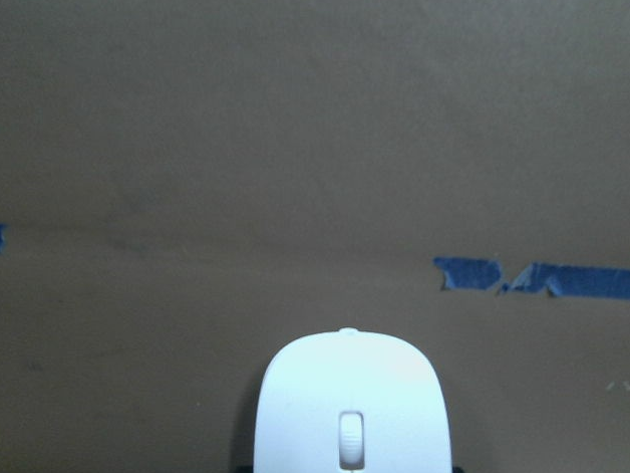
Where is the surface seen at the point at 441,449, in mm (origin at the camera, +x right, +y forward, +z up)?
(34, 124, -57)

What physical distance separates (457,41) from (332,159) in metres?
0.053

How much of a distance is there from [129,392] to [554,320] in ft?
0.471

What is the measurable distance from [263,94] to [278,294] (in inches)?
2.54

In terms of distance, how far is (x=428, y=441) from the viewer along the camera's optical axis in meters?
0.125

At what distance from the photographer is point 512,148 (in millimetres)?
147

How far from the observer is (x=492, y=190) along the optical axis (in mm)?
148

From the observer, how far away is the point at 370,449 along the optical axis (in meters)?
0.124

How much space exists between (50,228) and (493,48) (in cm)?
15.4

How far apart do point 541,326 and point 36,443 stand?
0.177 meters

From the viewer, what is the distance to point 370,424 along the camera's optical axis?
0.126 meters

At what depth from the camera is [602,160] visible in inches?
5.76

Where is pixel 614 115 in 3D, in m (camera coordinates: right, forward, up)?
(0.093, 0.145, 0.038)

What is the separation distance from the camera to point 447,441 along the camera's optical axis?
4.93 inches

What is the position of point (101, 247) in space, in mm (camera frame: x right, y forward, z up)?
(-71, 155, -4)

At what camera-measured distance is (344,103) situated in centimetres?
14.8

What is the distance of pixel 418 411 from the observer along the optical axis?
0.127 metres

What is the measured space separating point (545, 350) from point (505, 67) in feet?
0.300
